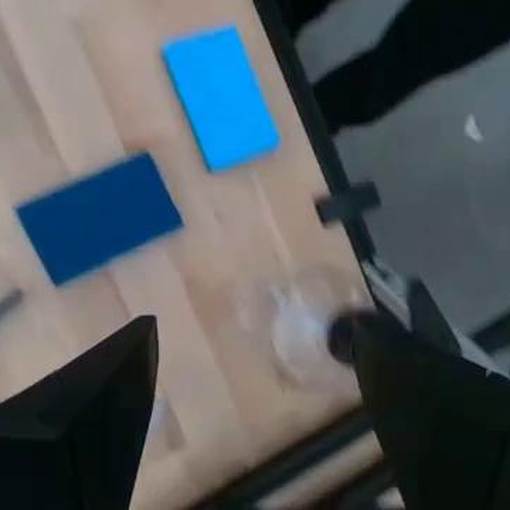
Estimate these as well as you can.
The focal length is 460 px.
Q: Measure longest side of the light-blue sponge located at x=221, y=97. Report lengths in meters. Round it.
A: 0.11 m
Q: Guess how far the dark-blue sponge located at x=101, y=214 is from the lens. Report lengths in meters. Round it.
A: 0.33 m
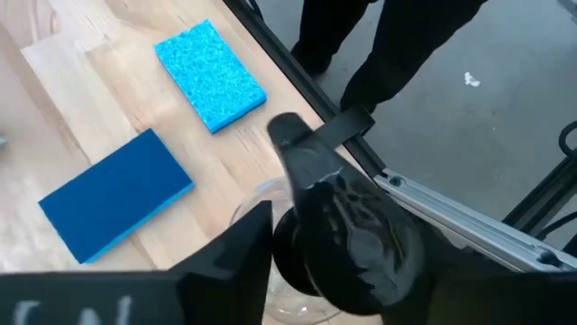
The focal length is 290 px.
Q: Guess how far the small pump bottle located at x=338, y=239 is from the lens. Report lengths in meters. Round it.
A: 0.06 m
